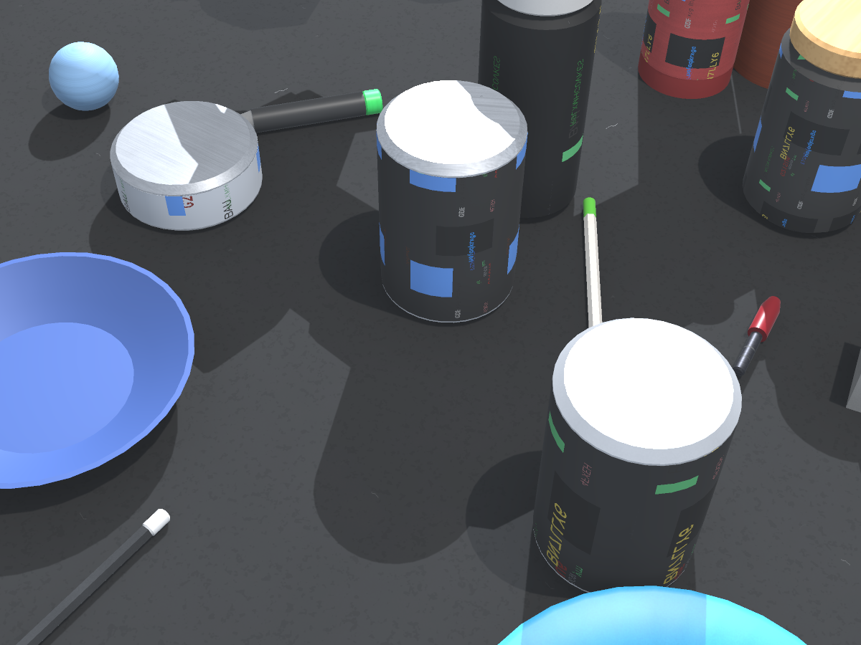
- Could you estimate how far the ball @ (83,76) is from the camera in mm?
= 704
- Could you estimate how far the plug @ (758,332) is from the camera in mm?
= 600
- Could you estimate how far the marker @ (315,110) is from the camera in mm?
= 717
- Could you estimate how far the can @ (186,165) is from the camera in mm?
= 646
